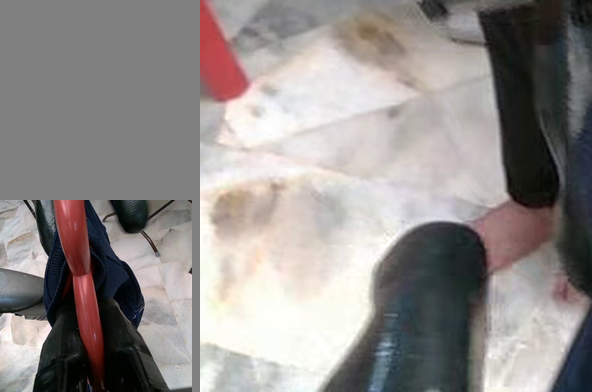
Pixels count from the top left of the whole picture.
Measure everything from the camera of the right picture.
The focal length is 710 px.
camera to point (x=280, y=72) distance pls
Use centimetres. Its depth is about 119.9 cm.
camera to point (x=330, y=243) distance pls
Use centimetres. Its depth is about 99.2 cm.
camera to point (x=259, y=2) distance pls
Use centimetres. Its depth is about 131.2 cm.
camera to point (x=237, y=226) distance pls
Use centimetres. Its depth is about 101.6 cm.
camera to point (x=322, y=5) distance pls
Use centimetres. Its depth is about 130.1 cm.
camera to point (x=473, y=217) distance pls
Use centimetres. Its depth is about 99.9 cm.
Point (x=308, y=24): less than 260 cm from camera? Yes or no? yes
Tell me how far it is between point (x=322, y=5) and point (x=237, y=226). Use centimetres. Around 48.6 cm.
